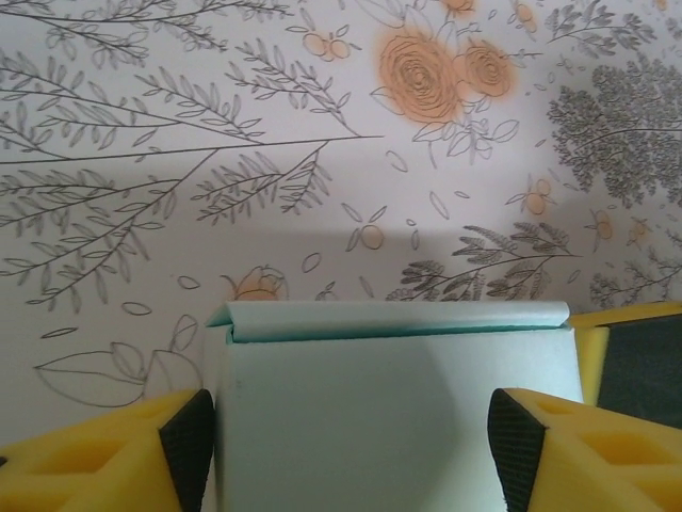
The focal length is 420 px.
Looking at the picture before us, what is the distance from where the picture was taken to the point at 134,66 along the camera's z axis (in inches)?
5.09

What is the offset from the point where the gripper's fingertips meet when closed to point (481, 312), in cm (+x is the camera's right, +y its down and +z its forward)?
(3.5, -2.0, 1.7)

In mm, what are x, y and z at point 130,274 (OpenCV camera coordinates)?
(-61, 5, 117)

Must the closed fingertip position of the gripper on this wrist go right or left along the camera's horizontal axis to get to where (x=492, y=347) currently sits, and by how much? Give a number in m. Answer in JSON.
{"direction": "right", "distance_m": 0.037}

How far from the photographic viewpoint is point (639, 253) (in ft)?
0.713

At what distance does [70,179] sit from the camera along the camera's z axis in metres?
0.116

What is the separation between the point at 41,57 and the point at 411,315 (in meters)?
0.128

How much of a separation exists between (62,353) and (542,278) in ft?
0.591

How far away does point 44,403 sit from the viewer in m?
0.104

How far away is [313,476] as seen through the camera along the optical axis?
0.085 metres

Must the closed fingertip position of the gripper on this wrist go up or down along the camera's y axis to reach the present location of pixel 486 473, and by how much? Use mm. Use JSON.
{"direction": "down", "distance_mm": 19}

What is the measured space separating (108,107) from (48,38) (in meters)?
0.025

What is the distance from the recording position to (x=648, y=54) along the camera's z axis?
0.262 meters

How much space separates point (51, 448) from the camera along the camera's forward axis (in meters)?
0.066

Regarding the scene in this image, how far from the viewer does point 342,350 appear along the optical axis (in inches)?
3.66

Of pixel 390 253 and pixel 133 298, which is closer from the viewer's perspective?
pixel 133 298

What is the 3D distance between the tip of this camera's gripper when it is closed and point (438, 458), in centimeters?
2.4

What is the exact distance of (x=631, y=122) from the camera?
23.9 cm

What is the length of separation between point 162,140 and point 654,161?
0.265m

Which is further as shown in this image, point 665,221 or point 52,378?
point 665,221

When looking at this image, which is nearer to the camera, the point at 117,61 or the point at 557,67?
the point at 117,61

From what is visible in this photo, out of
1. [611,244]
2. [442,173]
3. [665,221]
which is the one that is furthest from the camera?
[665,221]

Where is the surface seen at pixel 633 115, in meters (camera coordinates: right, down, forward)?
(0.170, -0.083, 0.241)

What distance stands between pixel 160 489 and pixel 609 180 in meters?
0.241

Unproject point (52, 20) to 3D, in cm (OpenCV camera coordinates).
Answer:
(-8.7, -7.0, 12.2)

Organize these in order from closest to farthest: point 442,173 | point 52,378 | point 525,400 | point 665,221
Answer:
point 525,400 < point 52,378 < point 442,173 < point 665,221

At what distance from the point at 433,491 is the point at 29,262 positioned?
0.383 feet
